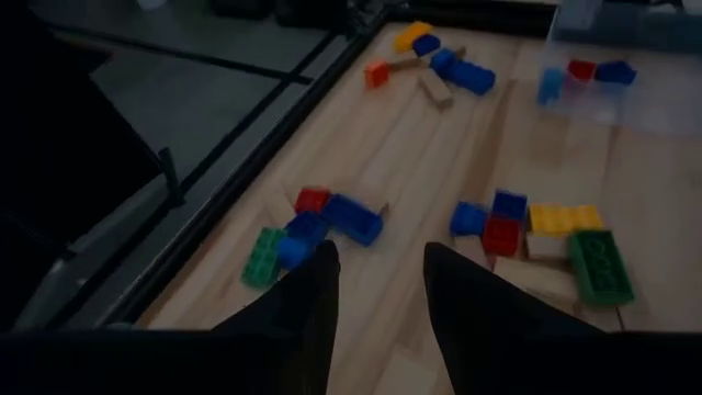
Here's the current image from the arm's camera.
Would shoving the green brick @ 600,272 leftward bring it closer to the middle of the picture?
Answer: yes
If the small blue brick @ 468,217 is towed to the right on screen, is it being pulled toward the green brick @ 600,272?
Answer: yes
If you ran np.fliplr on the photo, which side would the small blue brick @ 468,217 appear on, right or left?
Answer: left
